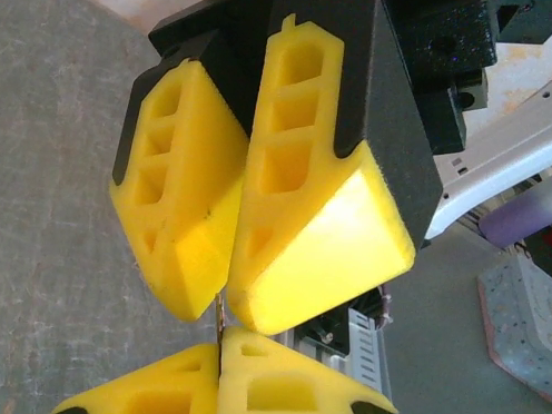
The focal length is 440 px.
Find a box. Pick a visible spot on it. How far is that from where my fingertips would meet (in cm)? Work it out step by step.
Where the fingertips would meet: pixel (219, 353), depth ~ 9.4 cm
Box: pixel (526, 307), depth ~ 60.6 cm
Forward = object depth - fingertip depth = 60.6 - 9.4 = 51.2 cm
Right of the fingertips ~ 43.7 cm
Down from the fingertips ~ 12.8 cm
Total distance = sqrt(forward**2 + right**2 + down**2) = sqrt(51.2**2 + 43.7**2 + 12.8**2) = 68.5 cm
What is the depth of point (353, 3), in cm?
8.7
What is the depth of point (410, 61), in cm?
11.7
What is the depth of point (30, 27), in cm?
54.6
